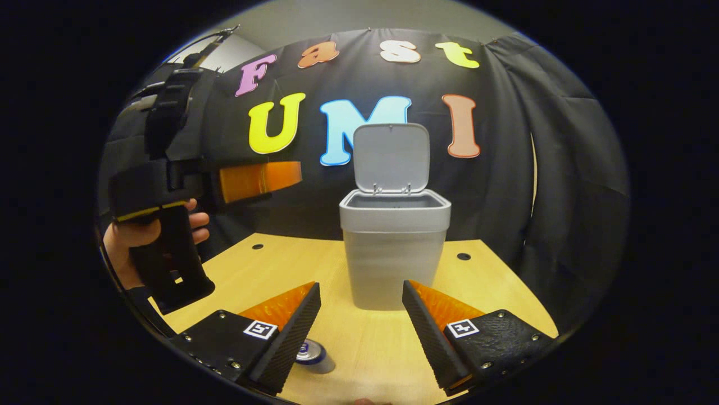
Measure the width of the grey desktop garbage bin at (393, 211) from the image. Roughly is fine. ~17 cm
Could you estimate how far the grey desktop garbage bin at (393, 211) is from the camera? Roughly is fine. ~26 cm
